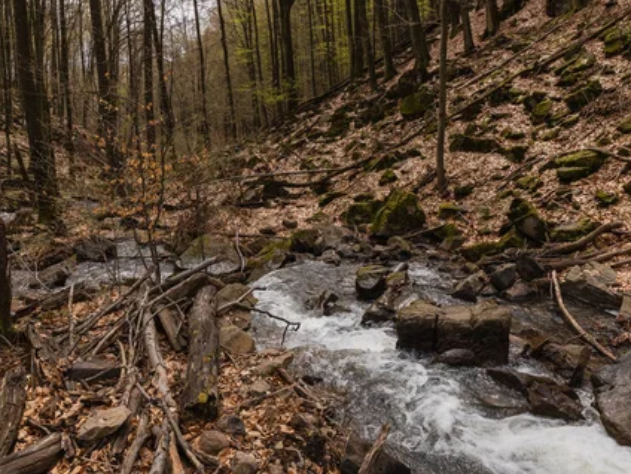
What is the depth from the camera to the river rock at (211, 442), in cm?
433.2
